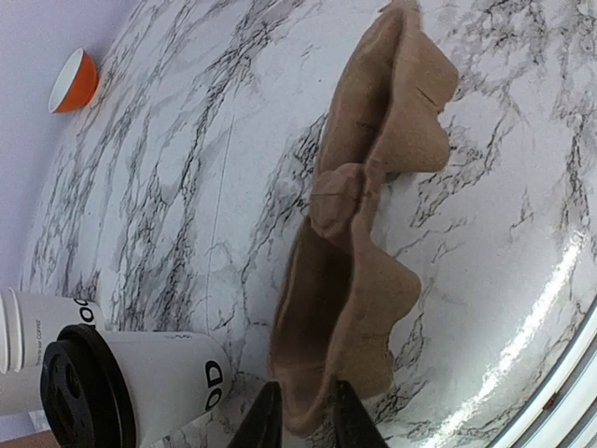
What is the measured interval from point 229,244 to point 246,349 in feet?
0.262

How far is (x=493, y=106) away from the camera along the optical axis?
16.3cm

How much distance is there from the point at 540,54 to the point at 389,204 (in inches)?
6.12

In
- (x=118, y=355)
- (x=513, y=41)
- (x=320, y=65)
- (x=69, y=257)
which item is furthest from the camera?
(x=69, y=257)

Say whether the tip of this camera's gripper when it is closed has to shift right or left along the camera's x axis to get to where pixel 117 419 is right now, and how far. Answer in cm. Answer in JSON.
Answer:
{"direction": "left", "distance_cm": 9.2}

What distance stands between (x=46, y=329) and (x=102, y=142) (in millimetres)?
256

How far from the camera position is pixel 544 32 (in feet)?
0.487

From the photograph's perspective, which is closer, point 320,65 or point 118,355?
point 118,355

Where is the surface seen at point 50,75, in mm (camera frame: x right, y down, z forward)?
(-455, -278, 392)

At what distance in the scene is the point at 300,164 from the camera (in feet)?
0.713

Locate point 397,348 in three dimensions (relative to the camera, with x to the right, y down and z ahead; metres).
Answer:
(0.055, 0.069, 0.171)

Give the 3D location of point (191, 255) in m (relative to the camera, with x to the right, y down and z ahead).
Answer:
(-0.094, 0.021, 0.251)

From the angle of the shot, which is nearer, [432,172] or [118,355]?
[118,355]

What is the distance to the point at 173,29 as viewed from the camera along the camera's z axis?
0.332 meters

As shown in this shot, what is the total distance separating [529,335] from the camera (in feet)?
0.456

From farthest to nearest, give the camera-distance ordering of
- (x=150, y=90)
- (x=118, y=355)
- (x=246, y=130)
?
(x=150, y=90), (x=246, y=130), (x=118, y=355)

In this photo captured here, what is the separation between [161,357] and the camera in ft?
0.546

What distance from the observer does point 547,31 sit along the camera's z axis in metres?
0.147

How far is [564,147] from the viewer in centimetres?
14.1

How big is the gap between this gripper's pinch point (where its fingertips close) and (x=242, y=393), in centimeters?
14.6

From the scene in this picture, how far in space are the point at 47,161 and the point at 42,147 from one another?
0.109ft

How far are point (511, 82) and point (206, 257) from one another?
0.844 ft

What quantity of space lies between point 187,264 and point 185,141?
116 mm

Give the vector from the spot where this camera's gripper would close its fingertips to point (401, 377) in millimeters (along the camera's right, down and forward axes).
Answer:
(57, 34, 74)

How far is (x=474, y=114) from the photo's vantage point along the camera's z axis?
16.9 centimetres

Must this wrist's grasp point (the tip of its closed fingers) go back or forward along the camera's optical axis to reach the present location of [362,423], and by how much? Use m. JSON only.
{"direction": "back", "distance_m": 0.026}

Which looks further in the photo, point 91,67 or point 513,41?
point 91,67
